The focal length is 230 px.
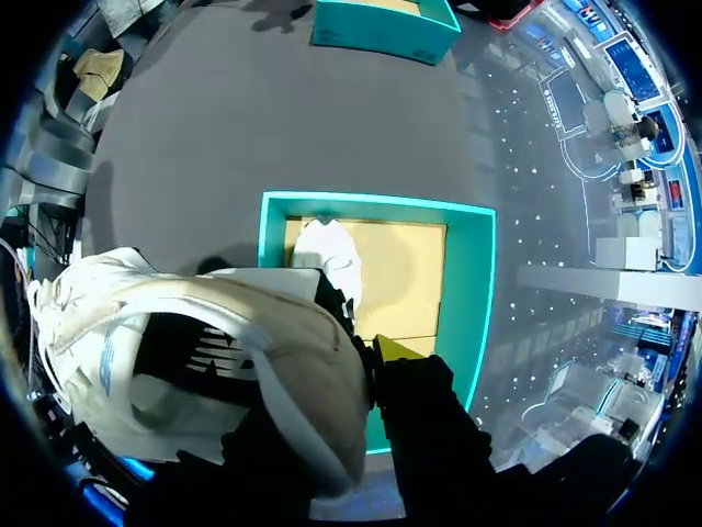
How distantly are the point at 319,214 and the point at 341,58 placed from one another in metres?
0.373

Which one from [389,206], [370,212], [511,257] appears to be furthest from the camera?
[511,257]

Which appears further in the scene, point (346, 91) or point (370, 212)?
point (346, 91)

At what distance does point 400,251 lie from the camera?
395mm

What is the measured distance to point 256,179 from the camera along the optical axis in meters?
0.361

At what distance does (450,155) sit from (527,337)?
19.69 inches

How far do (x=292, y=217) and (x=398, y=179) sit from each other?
198 millimetres

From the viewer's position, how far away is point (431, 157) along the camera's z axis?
0.411m

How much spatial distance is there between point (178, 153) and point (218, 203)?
160mm

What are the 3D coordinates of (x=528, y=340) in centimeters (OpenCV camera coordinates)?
(46.2, 23.5, 46.7)

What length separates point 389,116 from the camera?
39.7 centimetres

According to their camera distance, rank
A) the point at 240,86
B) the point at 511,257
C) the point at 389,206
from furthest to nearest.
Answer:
the point at 511,257 → the point at 240,86 → the point at 389,206

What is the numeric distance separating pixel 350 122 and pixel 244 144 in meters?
0.200

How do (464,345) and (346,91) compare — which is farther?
(346,91)

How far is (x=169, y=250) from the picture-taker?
0.333m

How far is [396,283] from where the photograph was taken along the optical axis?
39.6 centimetres

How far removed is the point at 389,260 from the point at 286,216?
18.5cm

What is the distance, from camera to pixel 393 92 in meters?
0.398

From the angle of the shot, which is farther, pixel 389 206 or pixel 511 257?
pixel 511 257

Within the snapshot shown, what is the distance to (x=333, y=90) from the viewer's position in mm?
379

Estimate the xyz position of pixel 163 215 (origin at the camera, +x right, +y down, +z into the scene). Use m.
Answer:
(-0.367, -0.072, 0.329)

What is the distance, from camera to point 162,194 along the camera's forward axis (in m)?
0.327

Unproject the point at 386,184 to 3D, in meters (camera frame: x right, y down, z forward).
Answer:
(0.054, -0.121, 0.397)
